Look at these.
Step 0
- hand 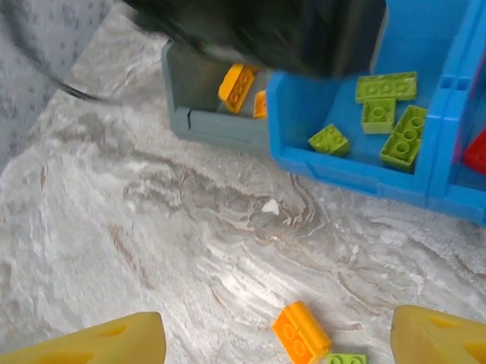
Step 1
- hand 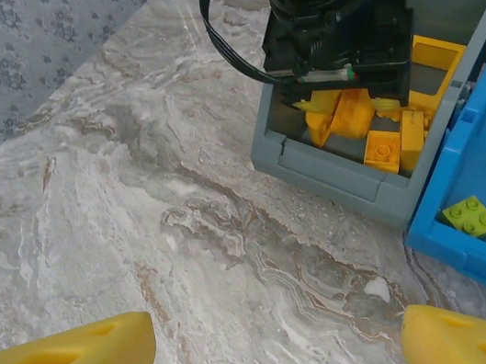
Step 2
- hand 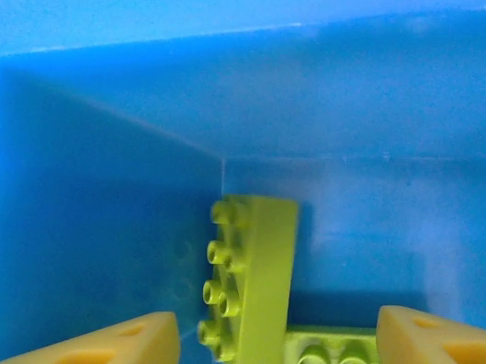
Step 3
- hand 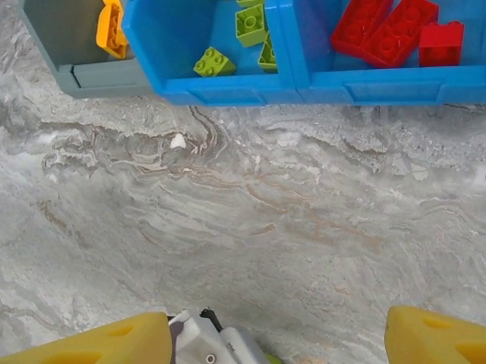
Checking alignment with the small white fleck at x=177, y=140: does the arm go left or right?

That's left.

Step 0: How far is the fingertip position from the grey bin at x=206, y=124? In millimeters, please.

roughly 350 mm

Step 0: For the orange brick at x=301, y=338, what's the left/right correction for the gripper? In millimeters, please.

My estimate is 23 mm right.

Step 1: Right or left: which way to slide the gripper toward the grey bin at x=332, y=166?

Right for the grey bin at x=332, y=166.

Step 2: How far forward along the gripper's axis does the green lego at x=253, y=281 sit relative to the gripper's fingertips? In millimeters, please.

Approximately 32 mm.

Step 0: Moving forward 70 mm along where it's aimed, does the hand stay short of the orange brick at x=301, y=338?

Yes.

